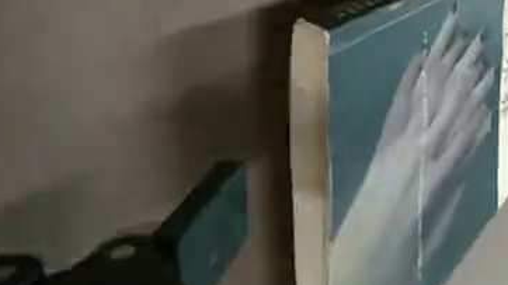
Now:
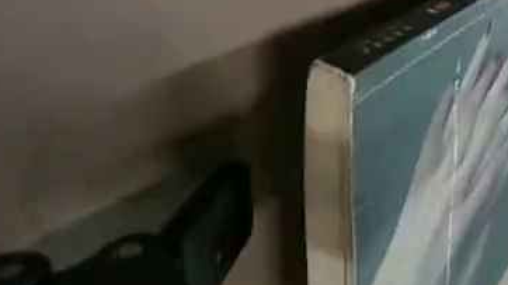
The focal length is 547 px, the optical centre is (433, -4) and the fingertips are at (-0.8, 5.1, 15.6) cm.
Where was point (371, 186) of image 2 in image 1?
[345, 130]
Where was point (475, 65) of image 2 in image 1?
[442, 38]
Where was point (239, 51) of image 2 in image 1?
[233, 20]
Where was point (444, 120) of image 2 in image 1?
[412, 83]
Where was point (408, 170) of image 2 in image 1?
[378, 121]
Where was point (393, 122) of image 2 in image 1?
[365, 76]
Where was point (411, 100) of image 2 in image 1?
[382, 60]
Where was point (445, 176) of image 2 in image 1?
[415, 133]
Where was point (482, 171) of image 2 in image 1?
[452, 136]
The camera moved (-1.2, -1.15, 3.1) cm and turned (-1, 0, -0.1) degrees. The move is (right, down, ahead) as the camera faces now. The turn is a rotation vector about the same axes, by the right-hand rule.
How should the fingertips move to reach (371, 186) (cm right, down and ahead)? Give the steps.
Same point in image 1: (345, 130)
Lens distortion: small
Without the rotation = (345, 130) rotated by (1, 0, 0.1) degrees = (345, 120)
Shift in y = 120 - 186 = -66 px
Pixels from centre = 120 - (-4) = 124 px
Depth = (focal length × move down - pixels from centre × move ahead) / shift = (547 × (-1.15) - 124 × 3.1) / (-66) = (-629.05 - 384.4) / (-66) = -1013.45 / (-66) = 15.4 cm
Right of the camera = (x - centre x) × depth / focal length = (371 - 433) × 15.4 / 547 = -1.7 cm
Down from the camera = (y - centre y) × depth / focal length = (186 - (-4)) × 15.4 / 547 = 5.3 cm
Offset = (right, down, depth) - fingertips = (-1.7, 5.3, 15.4) - (-0.8, 5.1, 15.6) = (-0.9, 0.2, -0.2) cm
Between the fingers? yes
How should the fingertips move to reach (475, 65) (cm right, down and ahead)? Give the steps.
Same point in image 1: (442, 38)
Lens distortion: small
Without the rotation = (442, 38) rotated by (1, 0, 0.1) degrees = (442, 28)
Shift in y = 28 - 65 = -37 px
Pixels from centre = 28 - (-4) = 32 px
Depth = (focal length × move down - pixels from centre × move ahead) / shift = (547 × (-1.15) - 32 × 3.1) / (-37) = (-629.05 - 99.2) / (-37) = -728.25 / (-37) = 19.7 cm
Right of the camera = (x - centre x) × depth / focal length = (475 - 433) × 19.7 / 547 = 1.5 cm
Down from the camera = (y - centre y) × depth / focal length = (65 - (-4)) × 19.7 / 547 = 2.5 cm
Offset = (right, down, depth) - fingertips = (1.5, 2.5, 19.7) - (-0.8, 5.1, 15.6) = (2.3, -2.6, 4.1) cm
Between the fingers? no
